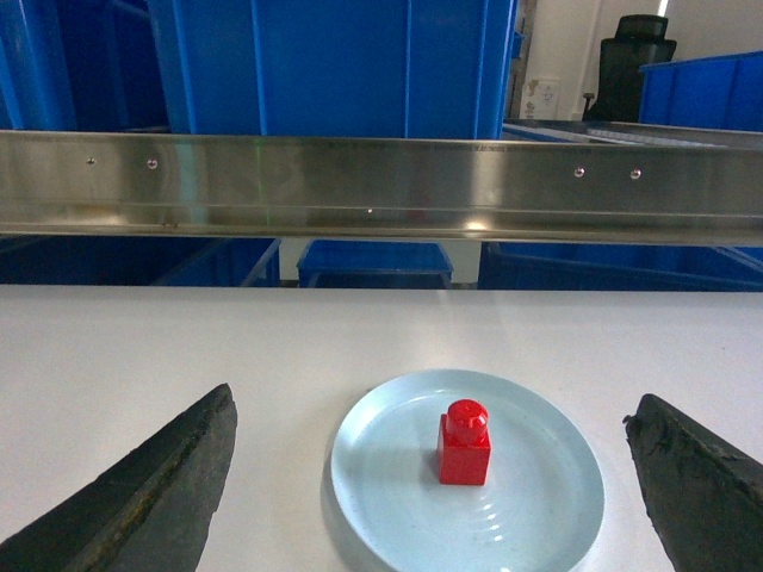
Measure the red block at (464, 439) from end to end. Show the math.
True span ≈ 5.9 cm
Opposite edges: (464, 399), (464, 484)
Span in pixels = 484 − 399 = 85 px
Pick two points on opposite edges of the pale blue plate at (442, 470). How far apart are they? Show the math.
True span ≈ 18.2 cm
Opposite edges: (330, 470), (600, 470)
Span in pixels = 600 − 330 = 270 px
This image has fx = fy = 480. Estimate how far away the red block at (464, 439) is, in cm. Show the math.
Depth = focal length × true span ÷ span in pixels = 480 × 5.9 ÷ 85 = 33.3 cm
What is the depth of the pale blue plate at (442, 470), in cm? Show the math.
Depth = focal length × true span ÷ span in pixels = 480 × 18.2 ÷ 270 = 32.4 cm
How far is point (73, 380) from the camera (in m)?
0.412
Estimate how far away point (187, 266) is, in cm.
79.1
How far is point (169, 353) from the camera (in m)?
0.448
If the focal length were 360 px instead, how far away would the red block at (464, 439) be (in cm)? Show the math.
Depth = focal length × true span ÷ span in pixels = 360 × 5.9 ÷ 85 = 25.0 cm
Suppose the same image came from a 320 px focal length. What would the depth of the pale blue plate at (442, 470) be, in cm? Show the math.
Depth = focal length × true span ÷ span in pixels = 320 × 18.2 ÷ 270 = 21.6 cm
